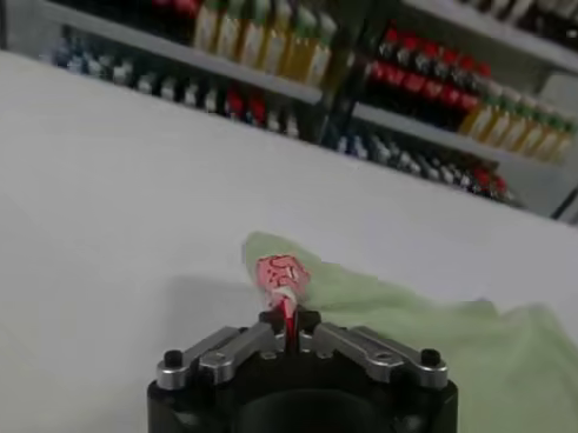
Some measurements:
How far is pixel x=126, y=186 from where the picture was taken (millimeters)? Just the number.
354
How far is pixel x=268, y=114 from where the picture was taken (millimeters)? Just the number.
1372
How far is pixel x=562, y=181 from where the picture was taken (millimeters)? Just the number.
1505
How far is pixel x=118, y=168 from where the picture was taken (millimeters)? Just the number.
372
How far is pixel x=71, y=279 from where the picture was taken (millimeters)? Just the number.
250
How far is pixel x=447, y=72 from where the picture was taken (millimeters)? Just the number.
1312
